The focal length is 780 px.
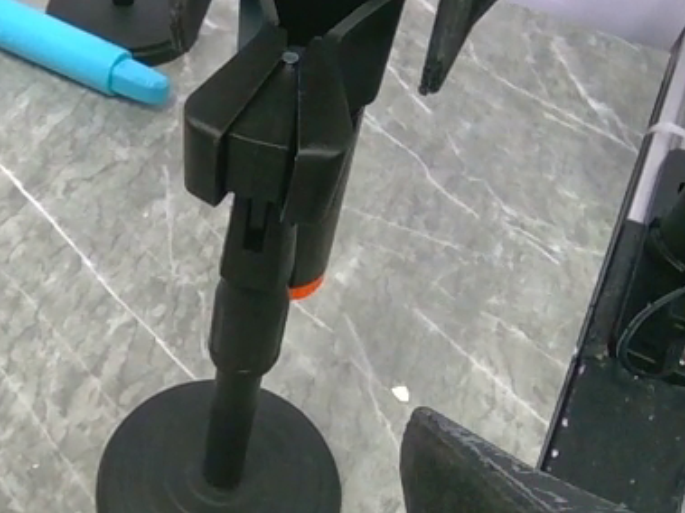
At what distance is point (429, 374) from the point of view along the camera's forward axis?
1.369 feet

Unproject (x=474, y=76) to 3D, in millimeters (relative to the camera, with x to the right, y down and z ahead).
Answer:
(95, -132, 621)

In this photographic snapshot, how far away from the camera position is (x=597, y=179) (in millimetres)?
560

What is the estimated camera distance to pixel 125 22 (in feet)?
1.842

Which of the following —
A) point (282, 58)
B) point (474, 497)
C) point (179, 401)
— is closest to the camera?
point (474, 497)

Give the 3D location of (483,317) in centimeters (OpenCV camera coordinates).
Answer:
(7.6, 3.5, 45.3)

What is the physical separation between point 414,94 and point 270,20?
0.401m

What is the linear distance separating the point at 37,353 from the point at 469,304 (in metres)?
0.239

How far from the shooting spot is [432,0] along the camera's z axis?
694 millimetres

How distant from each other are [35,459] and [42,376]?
4.7 cm

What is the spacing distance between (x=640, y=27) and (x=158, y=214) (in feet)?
1.589

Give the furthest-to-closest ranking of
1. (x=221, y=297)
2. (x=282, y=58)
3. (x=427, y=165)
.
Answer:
(x=427, y=165)
(x=221, y=297)
(x=282, y=58)

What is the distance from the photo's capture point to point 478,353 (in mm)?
434

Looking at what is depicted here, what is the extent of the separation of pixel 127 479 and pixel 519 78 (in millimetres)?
440

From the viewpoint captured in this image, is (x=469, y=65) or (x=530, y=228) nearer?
(x=530, y=228)

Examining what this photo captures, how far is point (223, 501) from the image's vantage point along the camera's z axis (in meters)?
0.325

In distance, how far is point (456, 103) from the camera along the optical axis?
592mm

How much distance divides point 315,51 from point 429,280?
28.4cm

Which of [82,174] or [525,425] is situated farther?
[82,174]

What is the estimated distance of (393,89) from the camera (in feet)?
1.940

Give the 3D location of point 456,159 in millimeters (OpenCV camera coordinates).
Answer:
(73, -63, 548)

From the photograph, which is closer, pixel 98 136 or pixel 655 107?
pixel 98 136

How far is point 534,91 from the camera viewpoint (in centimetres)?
62.2
